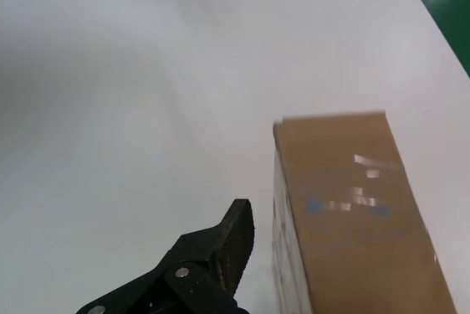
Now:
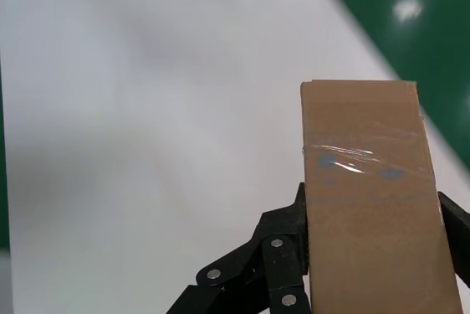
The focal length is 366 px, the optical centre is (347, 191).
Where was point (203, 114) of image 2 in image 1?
[230, 36]
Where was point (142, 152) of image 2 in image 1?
[158, 71]
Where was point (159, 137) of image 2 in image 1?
[178, 56]
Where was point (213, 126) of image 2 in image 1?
[241, 51]
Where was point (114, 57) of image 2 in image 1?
out of view
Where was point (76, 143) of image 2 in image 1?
[84, 54]
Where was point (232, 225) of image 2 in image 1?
[255, 163]
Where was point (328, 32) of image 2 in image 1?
out of view
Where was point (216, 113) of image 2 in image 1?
[245, 36]
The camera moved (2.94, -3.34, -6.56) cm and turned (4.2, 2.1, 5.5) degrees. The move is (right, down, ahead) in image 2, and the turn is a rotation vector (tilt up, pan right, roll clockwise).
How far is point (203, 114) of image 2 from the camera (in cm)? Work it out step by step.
Same point in image 1: (230, 36)
Lens distortion: small
With the camera's turn undone = (230, 36) rotated by (-4.2, -2.1, -5.5) degrees = (205, 77)
Shift in y = 77 - 114 = -37 px
Pixels from centre = 77 - 191 = -114 px
Depth = (focal length * move down - pixels from centre * move ahead) / shift = (366 * (-3.34) - (-114) * (-6.56)) / (-37) = (-1222.44 - 747.84) / (-37) = -1970.28 / (-37) = 53.3 cm
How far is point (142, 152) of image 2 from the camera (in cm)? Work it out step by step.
Same point in image 1: (158, 71)
Lens distortion: small
With the camera's turn undone = (158, 71) rotated by (-4.2, -2.1, -5.5) degrees = (135, 117)
Shift in y = 117 - 152 = -35 px
Pixels from centre = 117 - 191 = -74 px
Depth = (focal length * move down - pixels from centre * move ahead) / shift = (366 * (-3.34) - (-74) * (-6.56)) / (-35) = (-1222.44 - 485.44) / (-35) = -1707.88 / (-35) = 48.8 cm
